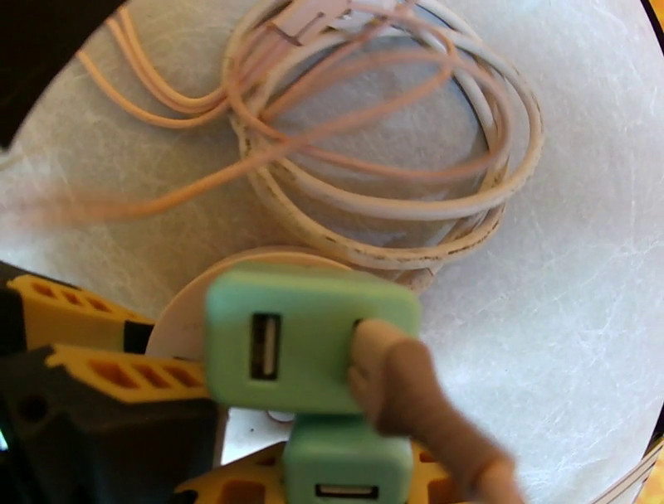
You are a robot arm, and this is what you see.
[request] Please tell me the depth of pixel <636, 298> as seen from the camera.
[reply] about 18 cm
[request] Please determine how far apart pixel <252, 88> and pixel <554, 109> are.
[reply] about 15 cm
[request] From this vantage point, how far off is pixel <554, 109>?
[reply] about 15 cm
